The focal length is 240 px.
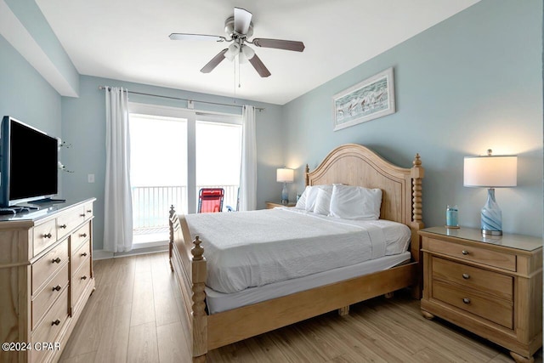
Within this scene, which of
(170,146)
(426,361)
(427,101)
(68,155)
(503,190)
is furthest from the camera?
(170,146)

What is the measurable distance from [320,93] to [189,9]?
2.41 metres

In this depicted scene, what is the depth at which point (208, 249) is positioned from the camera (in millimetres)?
1675

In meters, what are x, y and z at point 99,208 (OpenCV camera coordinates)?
(-2.64, 0.42, 3.71)

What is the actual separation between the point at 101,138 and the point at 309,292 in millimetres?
3776

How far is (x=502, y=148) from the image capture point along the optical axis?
1.98 m

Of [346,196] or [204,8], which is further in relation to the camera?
[346,196]

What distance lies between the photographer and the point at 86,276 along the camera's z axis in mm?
2301

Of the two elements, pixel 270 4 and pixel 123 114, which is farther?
pixel 123 114

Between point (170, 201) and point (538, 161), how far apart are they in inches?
229

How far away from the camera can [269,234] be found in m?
1.98

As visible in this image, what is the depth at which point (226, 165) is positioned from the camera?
578 cm

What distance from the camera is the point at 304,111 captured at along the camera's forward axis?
14.6ft

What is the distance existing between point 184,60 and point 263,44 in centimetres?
141

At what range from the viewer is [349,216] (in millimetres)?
2750

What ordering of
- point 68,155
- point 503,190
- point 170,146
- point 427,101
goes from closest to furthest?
point 503,190 → point 427,101 → point 68,155 → point 170,146

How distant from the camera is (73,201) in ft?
7.08

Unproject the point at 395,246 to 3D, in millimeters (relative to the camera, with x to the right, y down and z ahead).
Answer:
(1176, 622, 2293)

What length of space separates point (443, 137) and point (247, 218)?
2.21 m

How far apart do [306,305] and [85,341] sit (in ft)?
5.35

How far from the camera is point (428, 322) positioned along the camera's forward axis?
200 centimetres

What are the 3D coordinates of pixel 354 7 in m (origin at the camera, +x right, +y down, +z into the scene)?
(0.74, -1.57, 2.17)
